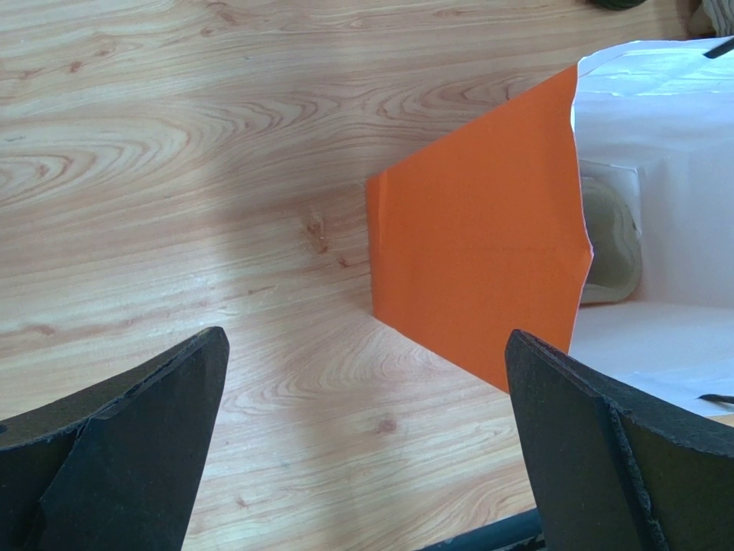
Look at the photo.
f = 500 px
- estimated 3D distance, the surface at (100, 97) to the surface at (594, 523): 40cm
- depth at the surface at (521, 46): 43cm
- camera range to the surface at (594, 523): 9cm
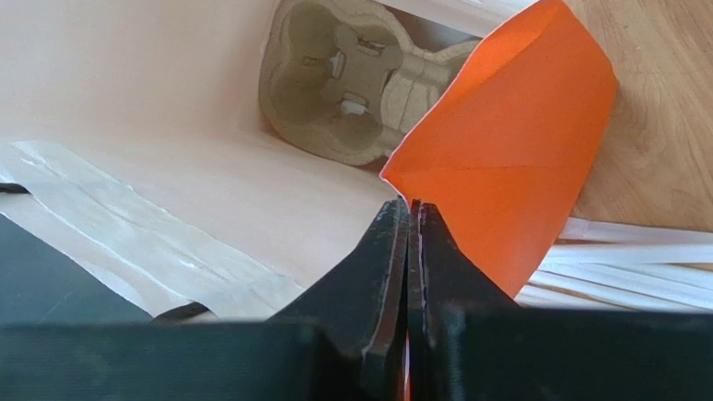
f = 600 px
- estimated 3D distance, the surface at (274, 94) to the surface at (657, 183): 25cm
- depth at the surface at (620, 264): 35cm
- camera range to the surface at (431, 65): 37cm
